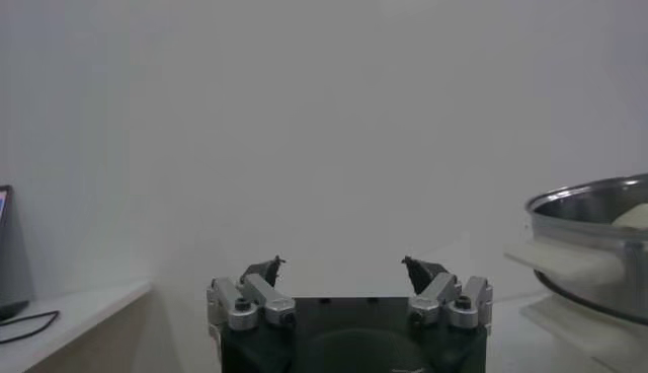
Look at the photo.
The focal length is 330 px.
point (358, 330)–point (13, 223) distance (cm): 79.2
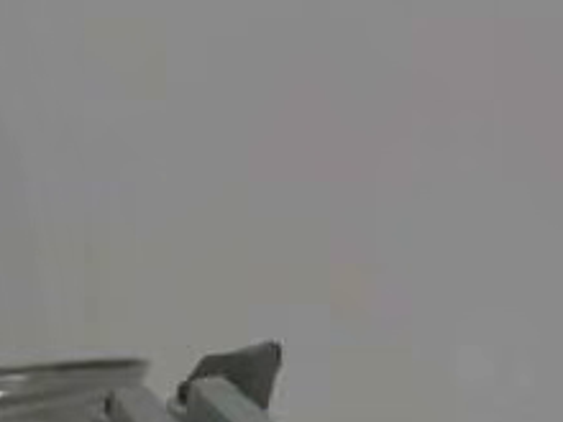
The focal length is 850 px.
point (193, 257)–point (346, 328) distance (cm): 13.1
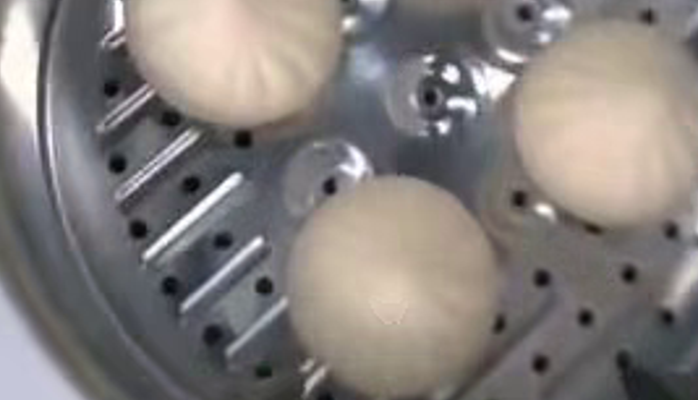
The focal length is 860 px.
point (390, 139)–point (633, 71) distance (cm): 9.5
